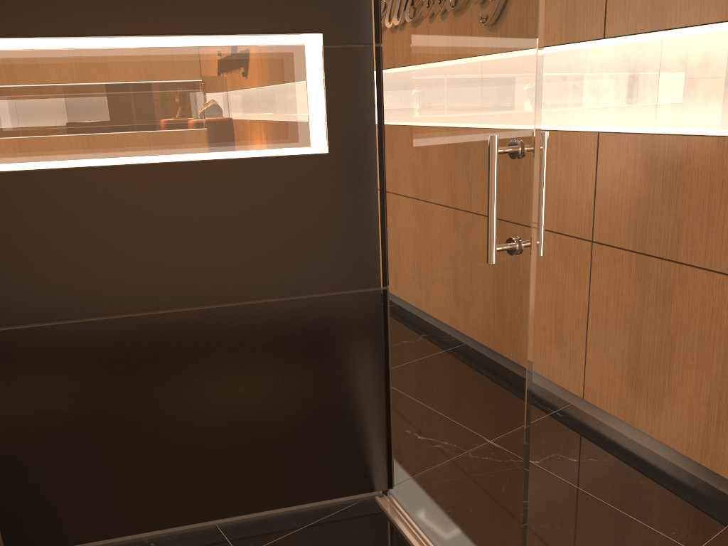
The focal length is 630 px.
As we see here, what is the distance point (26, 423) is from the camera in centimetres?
221

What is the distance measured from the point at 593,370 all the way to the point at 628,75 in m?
1.41

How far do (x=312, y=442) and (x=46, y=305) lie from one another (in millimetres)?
1099

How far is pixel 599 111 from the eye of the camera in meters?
2.88

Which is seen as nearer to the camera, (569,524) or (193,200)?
(193,200)

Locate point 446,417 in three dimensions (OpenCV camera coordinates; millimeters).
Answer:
(272, 475, 2068)

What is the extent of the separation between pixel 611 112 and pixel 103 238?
7.17 ft

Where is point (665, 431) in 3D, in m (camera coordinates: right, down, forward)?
(1.33, 0.70, 2.78)

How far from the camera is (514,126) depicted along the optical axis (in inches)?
60.7

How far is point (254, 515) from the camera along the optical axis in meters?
2.58

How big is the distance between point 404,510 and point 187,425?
35.9 inches

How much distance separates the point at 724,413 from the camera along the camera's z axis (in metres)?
2.50

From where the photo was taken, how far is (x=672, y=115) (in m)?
2.53

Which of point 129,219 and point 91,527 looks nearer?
point 129,219

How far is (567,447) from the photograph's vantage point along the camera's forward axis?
3.00 m

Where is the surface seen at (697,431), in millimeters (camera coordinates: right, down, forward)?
(1393, 660, 2631)

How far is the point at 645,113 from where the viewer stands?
265 centimetres

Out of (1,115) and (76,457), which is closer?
(1,115)

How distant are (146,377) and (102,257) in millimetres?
463

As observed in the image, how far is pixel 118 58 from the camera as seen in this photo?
6.58 ft

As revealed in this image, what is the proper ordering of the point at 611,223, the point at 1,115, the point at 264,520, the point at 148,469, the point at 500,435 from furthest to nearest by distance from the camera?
1. the point at 611,223
2. the point at 264,520
3. the point at 148,469
4. the point at 1,115
5. the point at 500,435

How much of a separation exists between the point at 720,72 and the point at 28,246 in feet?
8.26

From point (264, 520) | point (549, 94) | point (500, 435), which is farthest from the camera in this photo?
point (549, 94)
